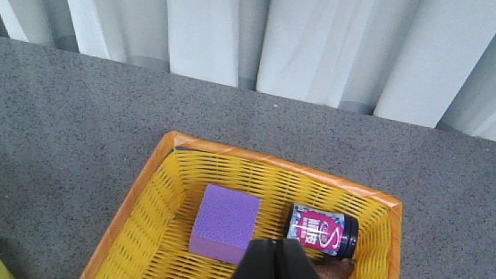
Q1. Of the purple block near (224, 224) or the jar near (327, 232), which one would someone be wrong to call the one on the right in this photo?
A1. the purple block

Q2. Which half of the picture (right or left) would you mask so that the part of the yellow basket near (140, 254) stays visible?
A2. right

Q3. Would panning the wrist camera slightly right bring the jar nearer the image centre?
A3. yes

